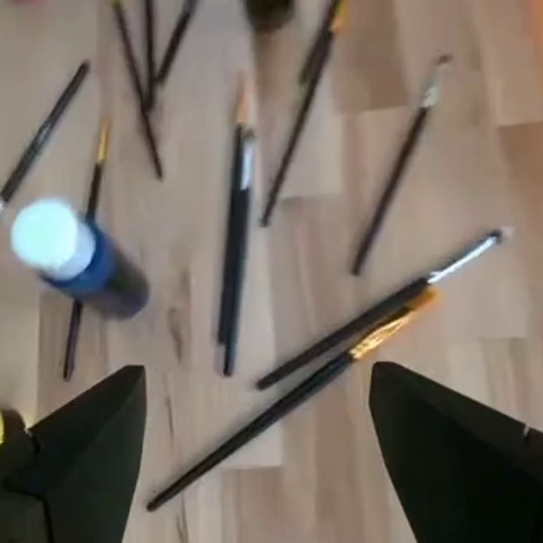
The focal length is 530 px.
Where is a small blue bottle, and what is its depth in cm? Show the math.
Location: (62, 243)
Endpoints: (58, 289), (103, 231)
Size in the image = sqrt((103 - 58)^2 + (289 - 231)^2) = 73 px
Real size ≈ 3.0 cm
Depth = focal length * real size / size in the image = 530 * 3.0 / 73 = 21.8 cm
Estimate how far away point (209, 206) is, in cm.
30.2
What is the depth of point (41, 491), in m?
0.058
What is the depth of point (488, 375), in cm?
26.1
